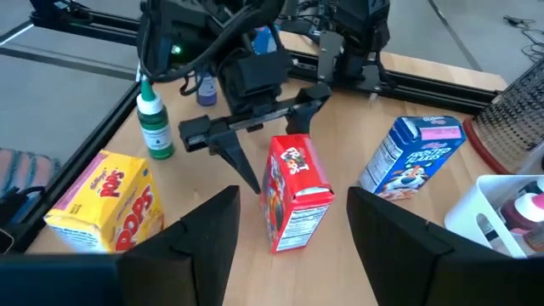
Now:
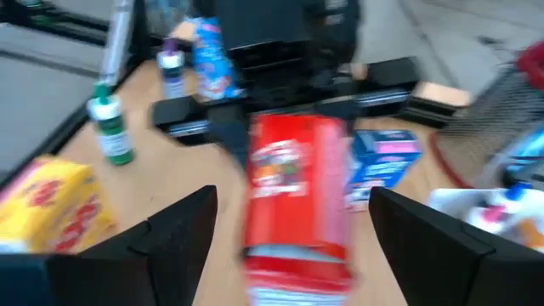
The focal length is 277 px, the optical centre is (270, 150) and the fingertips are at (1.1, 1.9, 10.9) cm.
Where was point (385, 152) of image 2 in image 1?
[429, 139]
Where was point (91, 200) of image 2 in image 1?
[146, 191]
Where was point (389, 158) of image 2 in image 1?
[433, 145]
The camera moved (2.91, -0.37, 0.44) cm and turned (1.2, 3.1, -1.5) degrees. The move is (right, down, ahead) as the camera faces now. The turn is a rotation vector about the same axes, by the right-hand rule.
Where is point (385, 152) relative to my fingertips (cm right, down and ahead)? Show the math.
Same point in image 1: (429, 139)
Lens distortion: small
Without the rotation = (429, 139) rotated by (-1.2, -3.1, 1.5) degrees = (410, 149)
Disparity in x = 410 - 385 = 25 px
Pixels from centre = 410 - 270 = 140 px
Depth = (focal length × move right - pixels from centre × move ahead) / disparity = (277 × 2.91 - 140 × 0.44) / 25 = (806.07 - 61.6) / 25 = 744.47 / 25 = 29.8 cm
Right of the camera = (x - centre x) × depth / focal length = (385 - 270) × 29.8 / 277 = 12.4 cm
Down from the camera = (y - centre y) × depth / focal length = (152 - 150) × 29.8 / 277 = 0.2 cm
Offset = (right, down, depth) - fingertips = (12.4, 0.2, 29.8) - (1.1, 1.9, 10.9) = (11.3, -1.7, 18.9) cm
Would the fingertips close on that exact spot? no
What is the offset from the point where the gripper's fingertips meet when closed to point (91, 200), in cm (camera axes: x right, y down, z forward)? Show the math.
Same point in image 1: (146, 191)
Lens distortion: small
Without the rotation = (146, 191) rotated by (-1.2, -3.1, 1.5) degrees = (126, 195)
Disparity in x = 126 - 91 = 35 px
Pixels from centre = 126 - 270 = -144 px
Depth = (focal length × move right - pixels from centre × move ahead) / disparity = (277 × 2.91 - (-144) × 0.44) / 35 = (806.07 - (-63.36)) / 35 = 869.43 / 35 = 24.8 cm
Right of the camera ≈ -16.2 cm
Down from the camera ≈ 4.5 cm
Offset = (right, down, depth) - fingertips = (-16.2, 4.5, 24.8) - (1.1, 1.9, 10.9) = (-17.3, 2.6, 13.9) cm
Would the fingertips close on that exact spot? no
